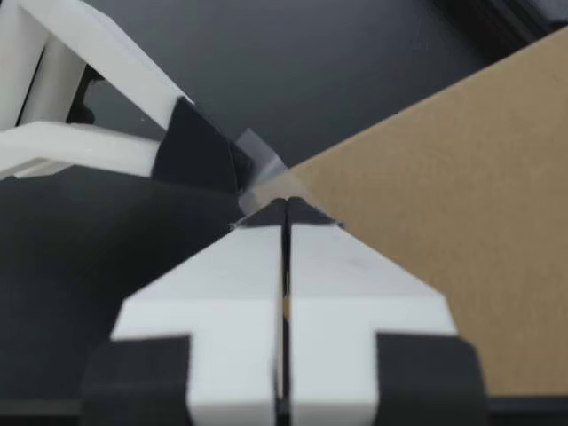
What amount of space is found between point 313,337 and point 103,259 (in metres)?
0.250

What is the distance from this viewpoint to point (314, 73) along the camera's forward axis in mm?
337

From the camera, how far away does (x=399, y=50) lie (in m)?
0.343

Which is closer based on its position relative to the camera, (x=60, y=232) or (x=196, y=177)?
(x=196, y=177)

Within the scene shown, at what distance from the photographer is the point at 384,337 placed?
0.062 meters

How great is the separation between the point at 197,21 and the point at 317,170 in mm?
225

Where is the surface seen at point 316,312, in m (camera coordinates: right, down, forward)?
(0.004, 0.011, 0.065)

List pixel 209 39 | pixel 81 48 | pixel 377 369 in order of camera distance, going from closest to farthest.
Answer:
pixel 377 369 → pixel 81 48 → pixel 209 39

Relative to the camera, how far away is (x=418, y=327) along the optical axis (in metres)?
0.063

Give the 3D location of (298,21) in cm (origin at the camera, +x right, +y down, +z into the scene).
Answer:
(1.1, -12.5, 35.3)

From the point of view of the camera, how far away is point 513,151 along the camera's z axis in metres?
0.165

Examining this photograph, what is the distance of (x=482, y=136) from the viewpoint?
16.7cm

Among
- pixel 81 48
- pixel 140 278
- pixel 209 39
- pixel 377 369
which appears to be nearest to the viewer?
pixel 377 369

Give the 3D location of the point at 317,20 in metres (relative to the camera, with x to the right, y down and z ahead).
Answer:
(0.022, -0.125, 0.353)

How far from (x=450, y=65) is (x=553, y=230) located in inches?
8.05

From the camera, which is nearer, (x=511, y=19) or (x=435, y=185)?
(x=435, y=185)

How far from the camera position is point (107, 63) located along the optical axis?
6.11 inches

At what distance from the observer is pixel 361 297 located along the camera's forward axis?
67mm

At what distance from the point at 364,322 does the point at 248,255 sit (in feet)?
0.089

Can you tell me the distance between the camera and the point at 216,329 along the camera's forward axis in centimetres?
6.4

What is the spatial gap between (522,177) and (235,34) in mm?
235

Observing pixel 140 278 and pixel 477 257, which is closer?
pixel 477 257
